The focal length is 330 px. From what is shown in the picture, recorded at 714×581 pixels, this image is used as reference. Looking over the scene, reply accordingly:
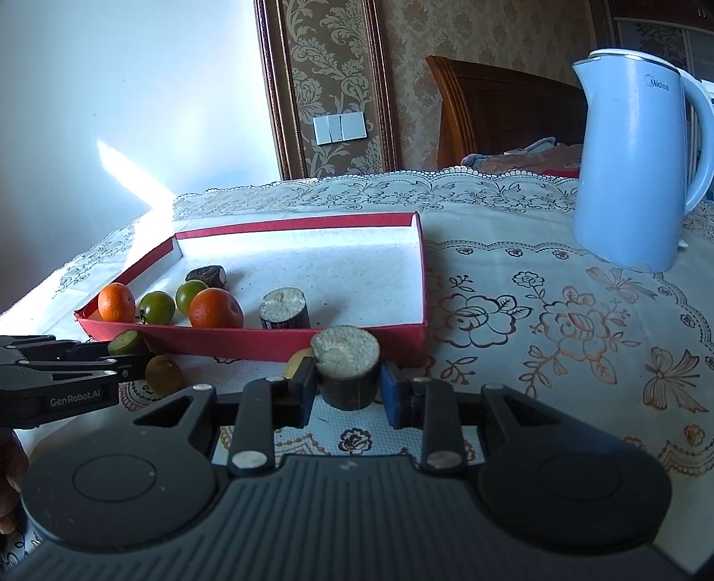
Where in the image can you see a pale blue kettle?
(638, 165)

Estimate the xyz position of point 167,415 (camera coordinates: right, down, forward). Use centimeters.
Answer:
(-4.6, 3.4, 7.2)

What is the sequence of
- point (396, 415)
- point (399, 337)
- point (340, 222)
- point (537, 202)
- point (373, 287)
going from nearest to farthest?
point (396, 415) < point (399, 337) < point (373, 287) < point (340, 222) < point (537, 202)

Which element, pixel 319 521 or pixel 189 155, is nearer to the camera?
pixel 319 521

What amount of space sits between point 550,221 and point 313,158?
0.767 meters

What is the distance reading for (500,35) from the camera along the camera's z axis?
1140 mm

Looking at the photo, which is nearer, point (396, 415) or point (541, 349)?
point (396, 415)

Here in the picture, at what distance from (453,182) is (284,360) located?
0.479m

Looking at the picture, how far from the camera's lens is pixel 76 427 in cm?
16.9

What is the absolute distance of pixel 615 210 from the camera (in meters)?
0.256

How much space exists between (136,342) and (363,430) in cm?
17.4

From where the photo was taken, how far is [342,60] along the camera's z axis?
877 millimetres

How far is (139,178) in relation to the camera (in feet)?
2.697

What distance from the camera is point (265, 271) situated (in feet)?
1.114

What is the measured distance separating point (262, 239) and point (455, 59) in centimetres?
125.4

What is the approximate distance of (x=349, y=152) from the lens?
1018mm

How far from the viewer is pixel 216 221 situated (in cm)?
53.3

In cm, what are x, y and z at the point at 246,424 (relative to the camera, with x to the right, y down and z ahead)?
(-2.3, 3.2, 6.9)
